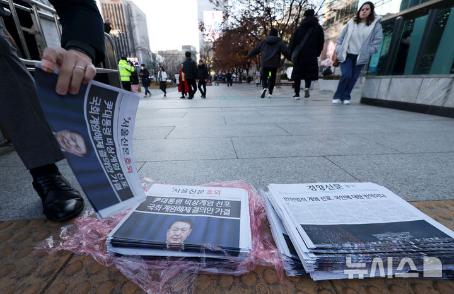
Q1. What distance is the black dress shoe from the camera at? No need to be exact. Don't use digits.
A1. seventy-six centimetres

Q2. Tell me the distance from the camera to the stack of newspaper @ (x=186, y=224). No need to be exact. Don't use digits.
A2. sixty-six centimetres

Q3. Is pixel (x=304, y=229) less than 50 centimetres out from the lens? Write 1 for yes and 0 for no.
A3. 0

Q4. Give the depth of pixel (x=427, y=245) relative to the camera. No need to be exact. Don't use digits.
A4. sixty-one centimetres

